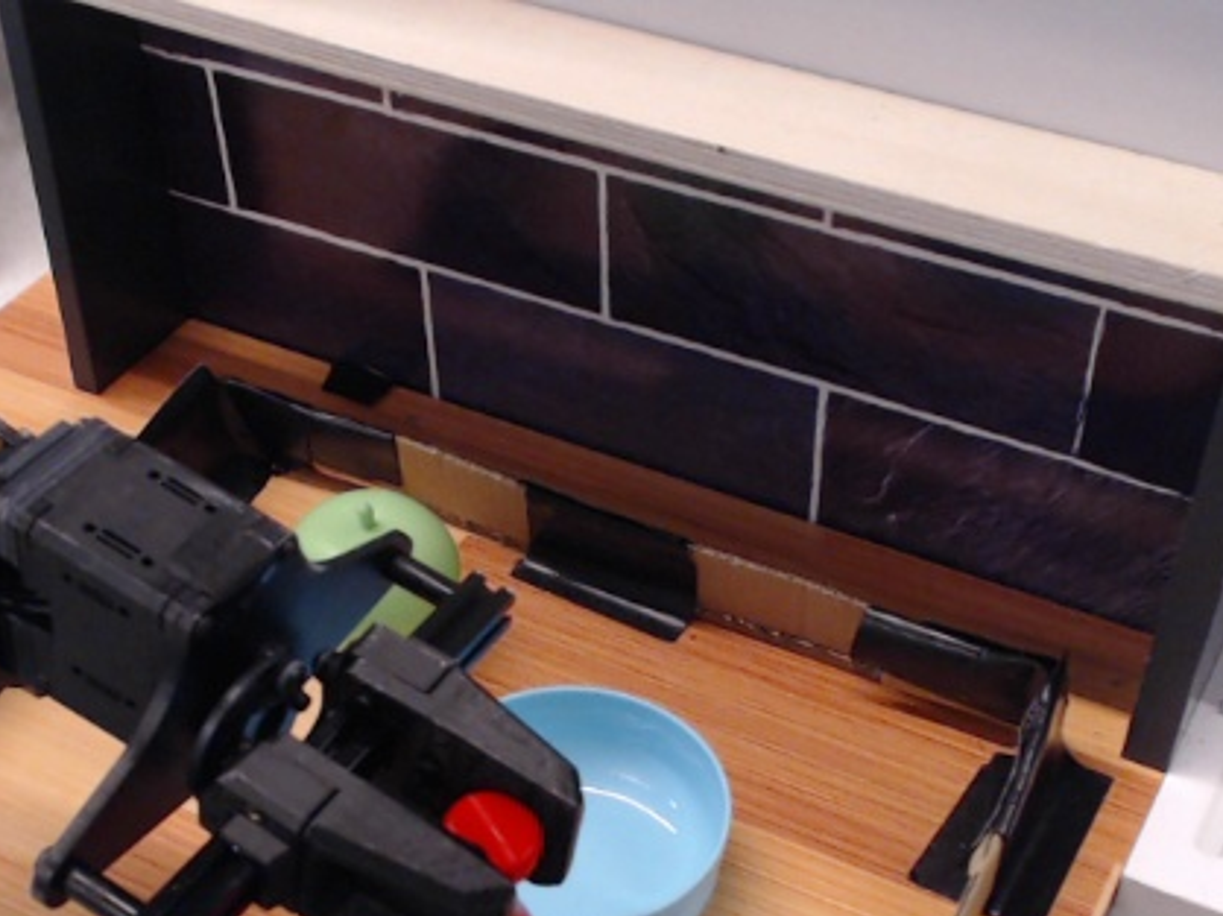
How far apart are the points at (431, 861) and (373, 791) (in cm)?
1.6
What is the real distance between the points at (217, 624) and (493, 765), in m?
0.052
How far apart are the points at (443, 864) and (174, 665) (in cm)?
5.5
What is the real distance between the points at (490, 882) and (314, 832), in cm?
3.0
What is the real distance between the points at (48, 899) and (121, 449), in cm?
7.8
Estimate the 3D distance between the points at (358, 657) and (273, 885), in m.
0.042
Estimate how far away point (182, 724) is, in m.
0.301
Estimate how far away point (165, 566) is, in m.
0.290
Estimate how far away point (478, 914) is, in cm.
29.1
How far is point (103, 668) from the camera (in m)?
0.308
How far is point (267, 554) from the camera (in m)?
0.297
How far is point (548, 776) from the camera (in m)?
0.302
